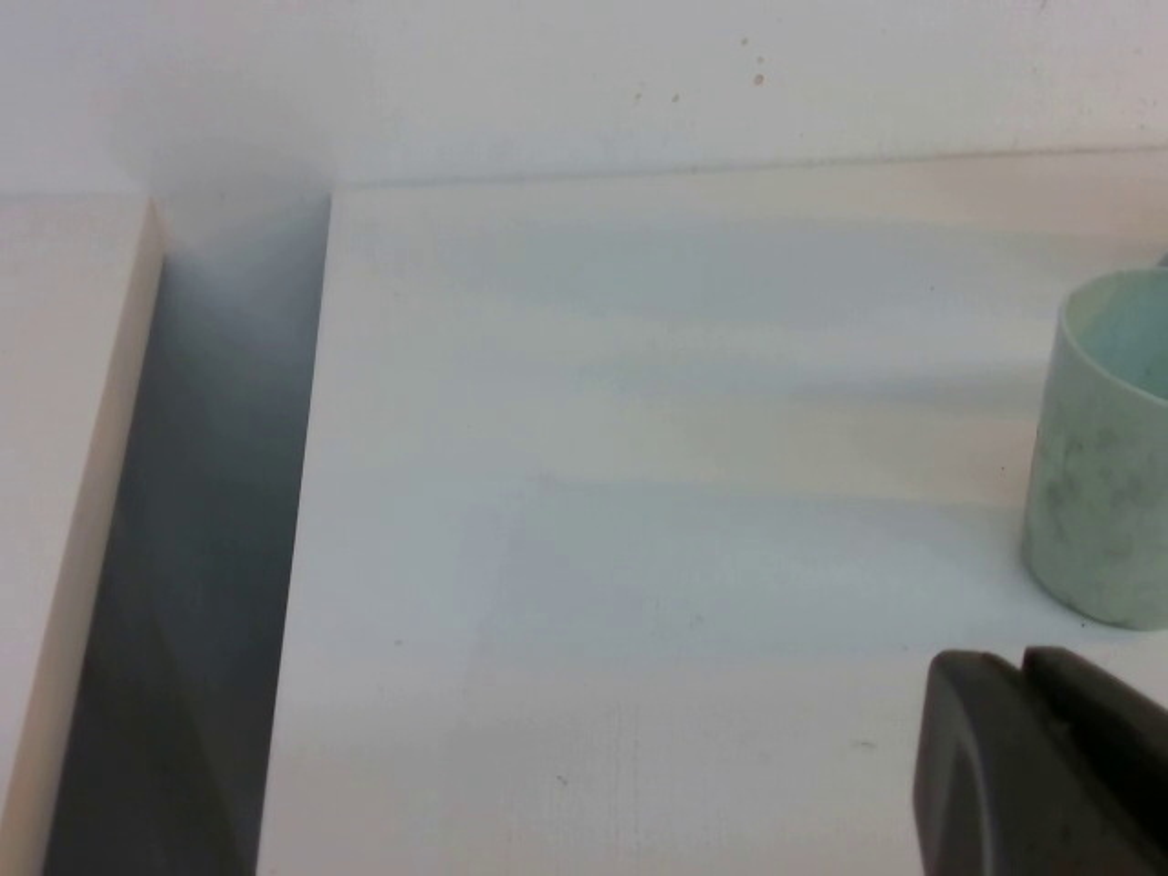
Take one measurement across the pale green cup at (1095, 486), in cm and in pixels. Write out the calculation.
Physical span ≈ 10.2 cm
Edge pixels: (1095, 278), (1095, 619)
Span in the image = 619 - 278 = 341 px
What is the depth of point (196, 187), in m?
0.617
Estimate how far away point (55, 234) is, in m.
0.583
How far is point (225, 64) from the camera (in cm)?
57.8
